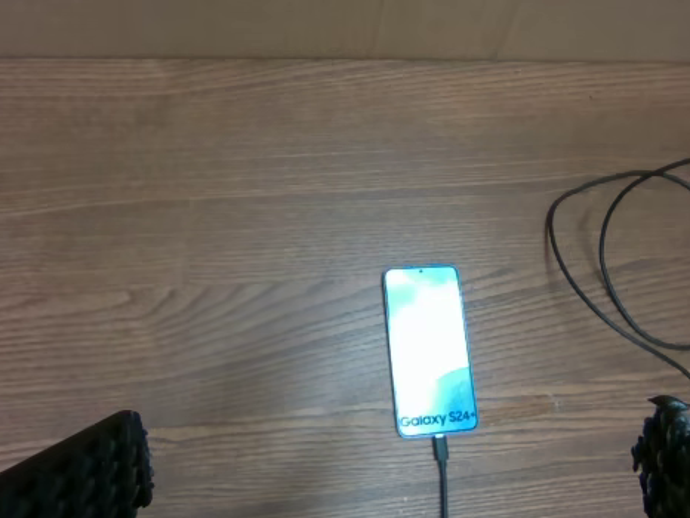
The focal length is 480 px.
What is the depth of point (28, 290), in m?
0.42
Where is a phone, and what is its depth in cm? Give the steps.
Position in the image: (430, 361)
Endpoints: (421, 267), (438, 433)
Size in pixels = sqrt((438 - 421)^2 + (433 - 267)^2) = 167 px
True size ≈ 15.6 cm
Distance = focal length * true size / size in pixels = 480 * 15.6 / 167 = 44.8 cm
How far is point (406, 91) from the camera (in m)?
0.54
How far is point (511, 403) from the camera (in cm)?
46.0
